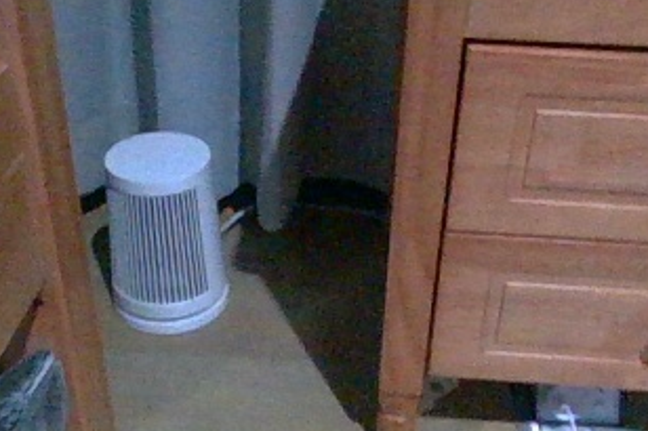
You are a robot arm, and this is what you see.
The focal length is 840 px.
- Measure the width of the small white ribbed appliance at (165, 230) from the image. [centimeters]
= 11.6
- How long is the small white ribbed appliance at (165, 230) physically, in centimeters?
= 22.0
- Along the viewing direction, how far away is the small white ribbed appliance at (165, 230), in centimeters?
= 86.7
